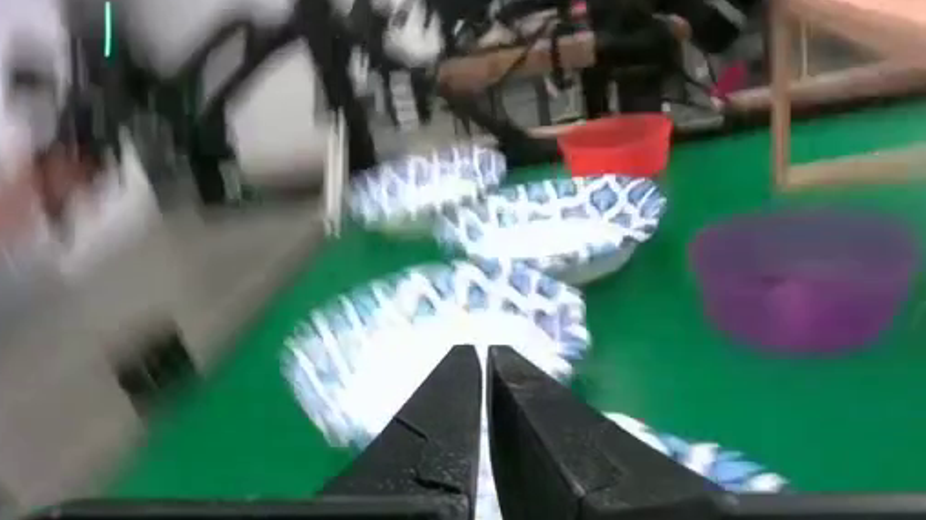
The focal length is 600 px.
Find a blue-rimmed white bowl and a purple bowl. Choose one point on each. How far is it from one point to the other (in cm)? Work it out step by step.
Blue-rimmed white bowl: pixel (563, 225), depth ≈ 52.0 cm
Purple bowl: pixel (802, 270), depth ≈ 41.0 cm
Difference in the image plane ≈ 14.9 cm
Depth difference = 52.0 - 41.0 = 11.0 cm
Straight-line distance = √(difference in the image plane² + depth difference²) = √(14.9² + 11.0²) = 18.5 cm
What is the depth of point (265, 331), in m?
0.52
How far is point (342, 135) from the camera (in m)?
0.78
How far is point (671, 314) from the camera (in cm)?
39.3
